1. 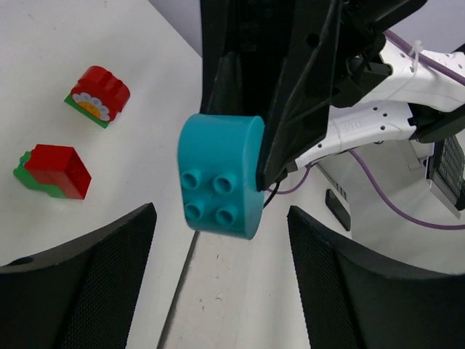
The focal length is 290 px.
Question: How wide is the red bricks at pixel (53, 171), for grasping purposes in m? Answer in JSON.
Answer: {"value_m": 0.046}

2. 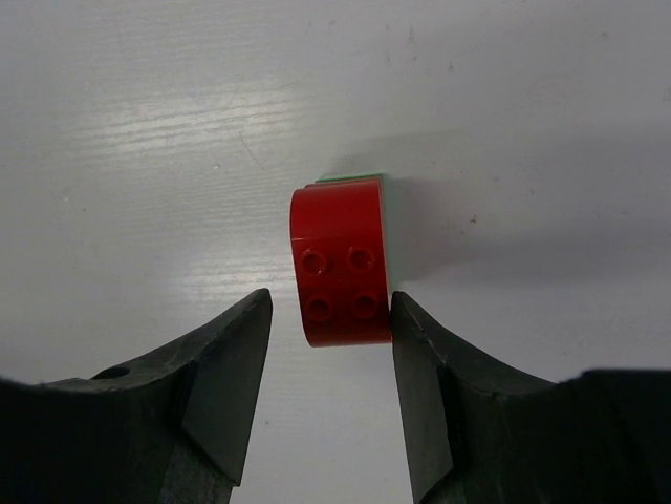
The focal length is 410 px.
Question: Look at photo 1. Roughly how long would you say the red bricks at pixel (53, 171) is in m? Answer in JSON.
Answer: {"value_m": 0.069}

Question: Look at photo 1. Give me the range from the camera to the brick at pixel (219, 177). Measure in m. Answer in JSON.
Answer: {"value_m": 0.117}

